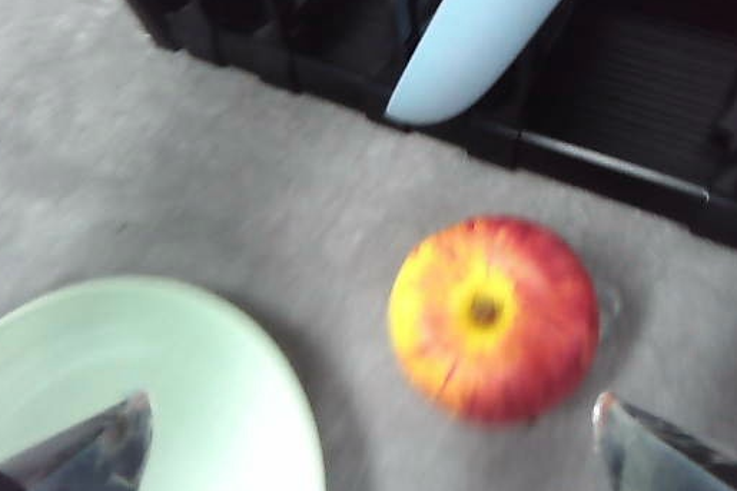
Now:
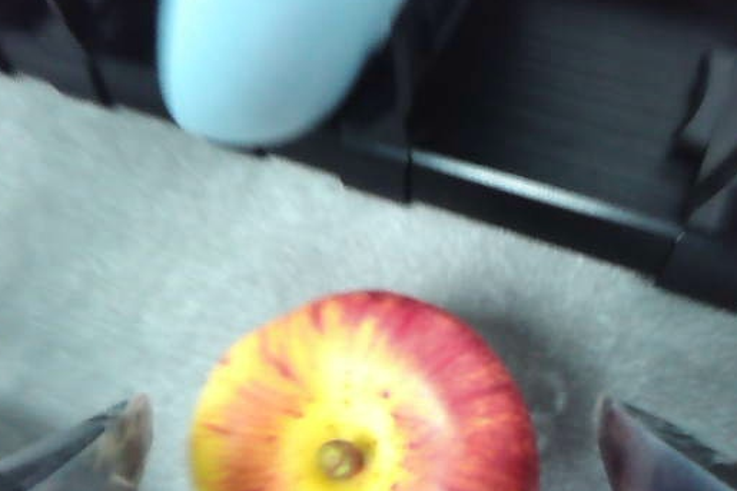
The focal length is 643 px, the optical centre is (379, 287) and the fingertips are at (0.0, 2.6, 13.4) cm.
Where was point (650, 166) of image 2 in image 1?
[693, 147]
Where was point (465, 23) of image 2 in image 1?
[564, 38]
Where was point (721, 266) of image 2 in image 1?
[736, 219]
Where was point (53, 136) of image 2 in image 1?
[256, 113]
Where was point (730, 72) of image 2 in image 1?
out of view
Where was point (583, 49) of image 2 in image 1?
[650, 59]
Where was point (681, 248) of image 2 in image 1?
[708, 206]
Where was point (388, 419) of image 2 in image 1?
[512, 285]
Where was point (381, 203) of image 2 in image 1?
[494, 169]
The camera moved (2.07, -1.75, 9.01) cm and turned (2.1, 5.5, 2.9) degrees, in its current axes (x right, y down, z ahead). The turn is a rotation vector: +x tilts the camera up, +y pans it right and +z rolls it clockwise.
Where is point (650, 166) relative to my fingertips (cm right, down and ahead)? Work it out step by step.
Match in image 1: (693, 147)
Lens distortion: small
Without the rotation = (693, 147) rotated by (-2.1, -5.5, -2.9) degrees = (611, 163)
Disparity in x = 611 - 650 = -39 px
Pixels from centre = 611 - 379 = 232 px
Depth = (focal length * move right - pixels from centre * move ahead) / disparity = (643 * 2.07 - 232 * 9.01) / (-39) = (1331.01 - 2090.32) / (-39) = -759.31 / (-39) = 19.5 cm
Right of the camera = (x - centre x) * depth / focal length = (650 - 379) * 19.5 / 643 = 8.2 cm
Down from the camera = (y - centre y) * depth / focal length = (166 - 287) * 19.5 / 643 = -3.7 cm
From the fingertips = (right, down, depth) - fingertips = (8.2, -3.7, 19.5) - (0.0, 2.6, 13.4) = (8.2, -6.3, 6.1) cm
Is that point where the fingertips would close? no
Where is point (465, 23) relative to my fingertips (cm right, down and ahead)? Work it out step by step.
Match in image 1: (564, 38)
Lens distortion: small
Without the rotation = (564, 38) rotated by (-2.1, -5.5, -2.9) degrees = (485, 63)
Disparity in y = 63 - 23 = 40 px
Pixels from centre = 63 - 287 = -224 px
Depth = (focal length * move down - pixels from centre * move ahead) / disparity = (643 * (-1.75) - (-224) * 9.01) / 40 = (-1125.25 - (-2018.24)) / 40 = 892.99 / 40 = 22.3 cm
Right of the camera = (x - centre x) * depth / focal length = (465 - 379) * 22.3 / 643 = 3.0 cm
Down from the camera = (y - centre y) * depth / focal length = (23 - 287) * 22.3 / 643 = -9.2 cm
From the fingertips = (right, down, depth) - fingertips = (3.0, -9.2, 22.3) - (0.0, 2.6, 13.4) = (3.0, -11.8, 8.9) cm
Is that point where the fingertips would close? no
